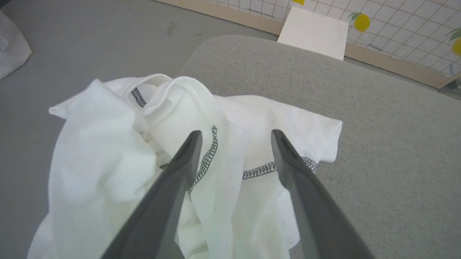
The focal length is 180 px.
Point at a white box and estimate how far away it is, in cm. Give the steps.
Pixel: (313, 32)
Opposite edges: (284, 24), (346, 41)
Size in the image = √((346 - 284)² + (41 - 24)²) = 64 px
True size ≈ 23.1 cm
Depth = focal length · true size / size in the image = 180 · 23.1 / 64 = 65.0 cm
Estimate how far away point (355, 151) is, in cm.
21.4
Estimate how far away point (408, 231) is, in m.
0.170
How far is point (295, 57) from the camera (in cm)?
30.6
